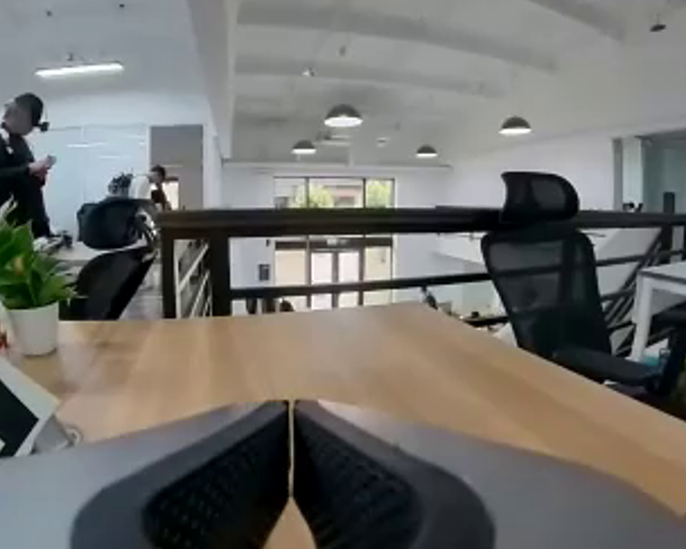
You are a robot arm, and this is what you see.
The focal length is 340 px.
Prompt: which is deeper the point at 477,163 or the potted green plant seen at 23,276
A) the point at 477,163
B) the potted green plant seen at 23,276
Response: A) the point at 477,163

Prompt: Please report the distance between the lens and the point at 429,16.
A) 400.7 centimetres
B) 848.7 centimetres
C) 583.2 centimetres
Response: A) 400.7 centimetres

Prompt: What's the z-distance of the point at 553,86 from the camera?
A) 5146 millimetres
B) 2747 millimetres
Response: A) 5146 millimetres

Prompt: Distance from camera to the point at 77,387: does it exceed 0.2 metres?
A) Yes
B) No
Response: A) Yes

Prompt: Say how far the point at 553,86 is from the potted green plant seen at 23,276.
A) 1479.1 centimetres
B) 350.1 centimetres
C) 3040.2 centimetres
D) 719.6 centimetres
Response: D) 719.6 centimetres

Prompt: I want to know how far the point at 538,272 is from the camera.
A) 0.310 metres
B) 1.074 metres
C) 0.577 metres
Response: B) 1.074 metres

